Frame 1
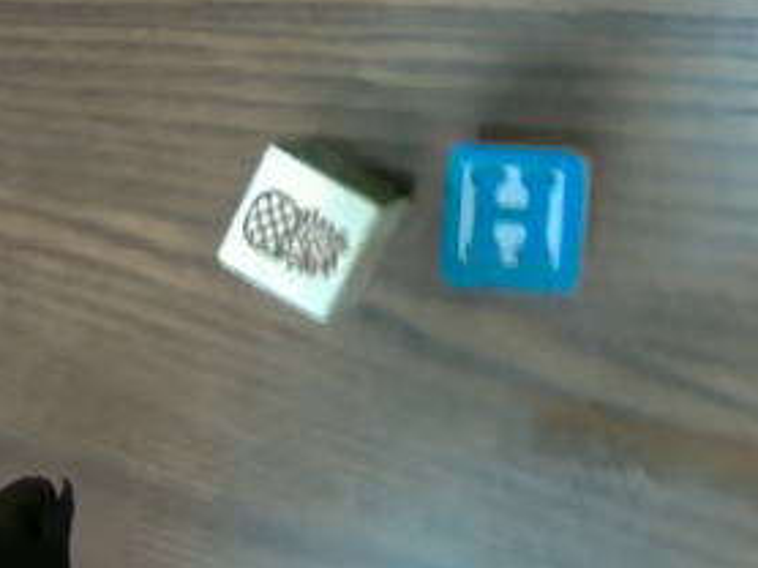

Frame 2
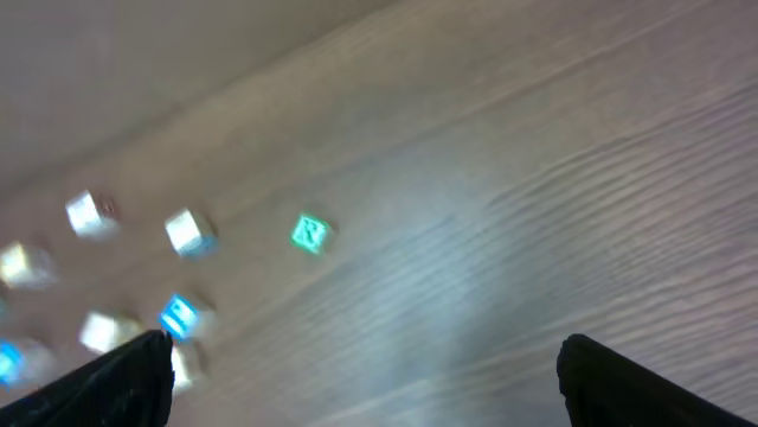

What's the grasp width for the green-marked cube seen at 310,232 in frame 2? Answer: 0.032 metres
